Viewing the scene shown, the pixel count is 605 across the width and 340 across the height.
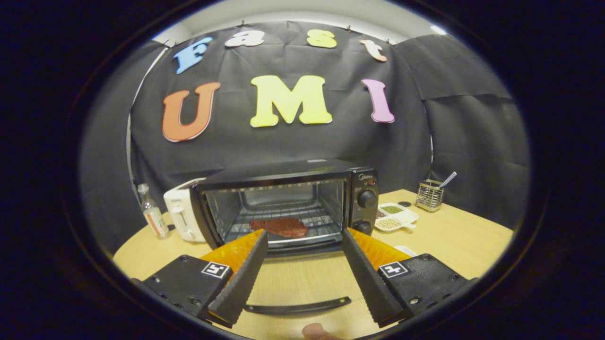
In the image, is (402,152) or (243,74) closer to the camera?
(243,74)

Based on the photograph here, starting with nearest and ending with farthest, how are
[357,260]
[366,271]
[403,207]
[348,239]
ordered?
1. [366,271]
2. [357,260]
3. [348,239]
4. [403,207]

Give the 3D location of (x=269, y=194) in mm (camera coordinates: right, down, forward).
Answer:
(-112, 75, 446)

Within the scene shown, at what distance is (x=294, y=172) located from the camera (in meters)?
0.26

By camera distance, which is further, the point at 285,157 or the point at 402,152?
the point at 402,152

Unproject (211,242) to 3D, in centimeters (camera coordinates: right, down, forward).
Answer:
(-18.2, 15.3, 21.9)

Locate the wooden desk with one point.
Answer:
(454,236)

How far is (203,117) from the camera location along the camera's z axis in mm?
494

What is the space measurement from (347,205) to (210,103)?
0.68 metres

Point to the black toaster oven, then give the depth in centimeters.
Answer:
(288, 207), 43.1 centimeters

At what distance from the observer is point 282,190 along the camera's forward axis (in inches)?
17.77

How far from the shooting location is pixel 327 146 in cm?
63.8

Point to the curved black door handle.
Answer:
(297, 308)

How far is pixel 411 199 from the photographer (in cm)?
49.7

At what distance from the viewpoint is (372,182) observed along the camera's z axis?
254 mm

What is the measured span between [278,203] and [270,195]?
0.04 meters

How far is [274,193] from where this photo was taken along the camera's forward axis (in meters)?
0.45

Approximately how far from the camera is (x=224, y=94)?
506 millimetres

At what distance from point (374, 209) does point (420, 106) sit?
3.123 feet

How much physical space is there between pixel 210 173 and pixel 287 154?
0.34 m
